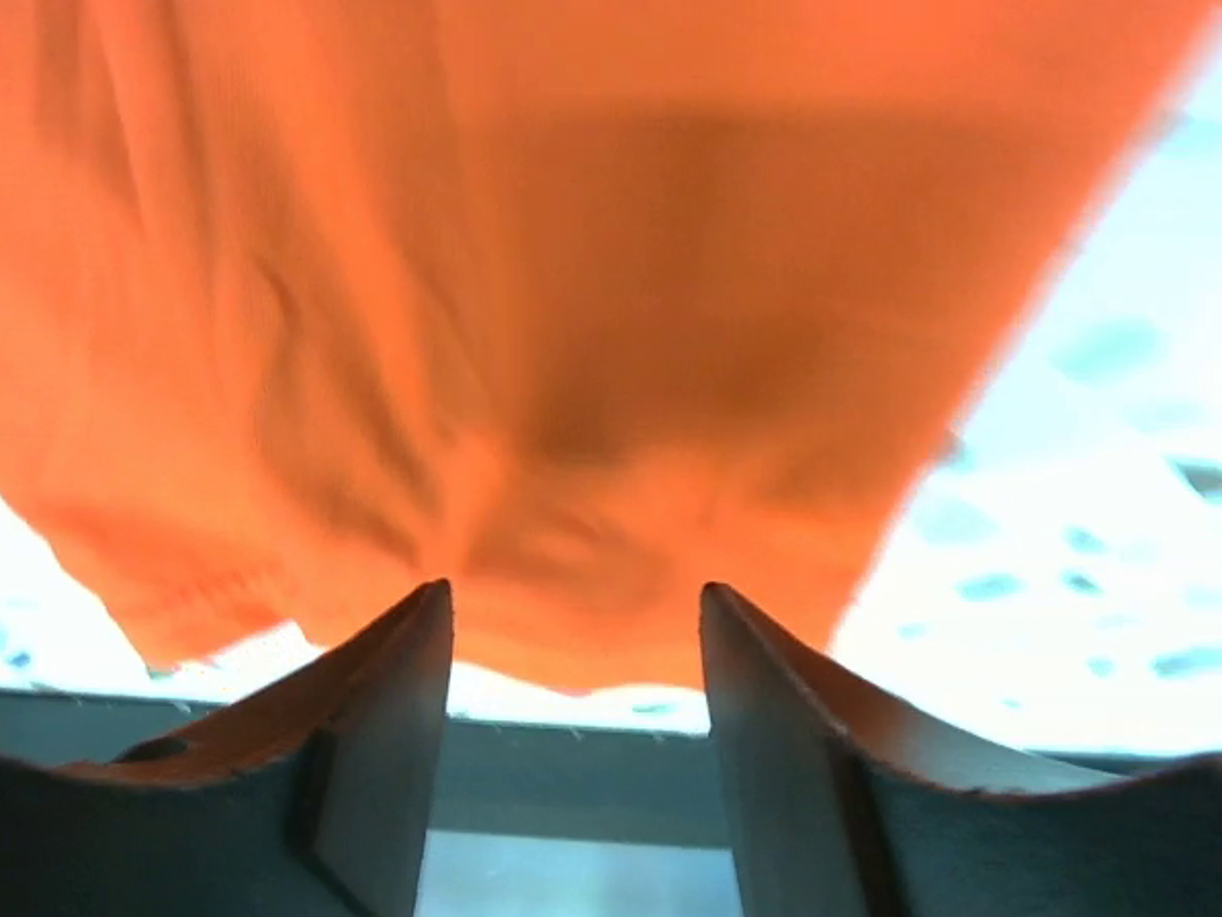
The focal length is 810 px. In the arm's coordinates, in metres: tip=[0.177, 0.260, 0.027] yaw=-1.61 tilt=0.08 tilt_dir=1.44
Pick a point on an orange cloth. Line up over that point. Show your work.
Orange cloth: pixel (574, 308)
Where the gripper would land: (583, 521)
Error right in the image ≈ -0.002 m
Error up in the image ≈ 0.051 m
Image right, in the arm's axes = (cos(yaw), sin(yaw)) = (cos(-1.61), sin(-1.61)) = (-0.039, -0.999)
Image up, in the arm's axes = (-sin(yaw), cos(yaw)) = (0.999, -0.039)
Move = error right × image right + error up × image up = -0.002 × (-0.039, -0.999) + 0.051 × (0.999, -0.039) = (0.051, 0.000) m
New position = tip + move = (0.177, 0.260) + (0.051, 0.000) = (0.228, 0.260) m
Length of the move = √(0.051² + 0.000²) = 0.051 m
Already lined up (within 0.02 m)? 0.051 ≥ 0.02, so no
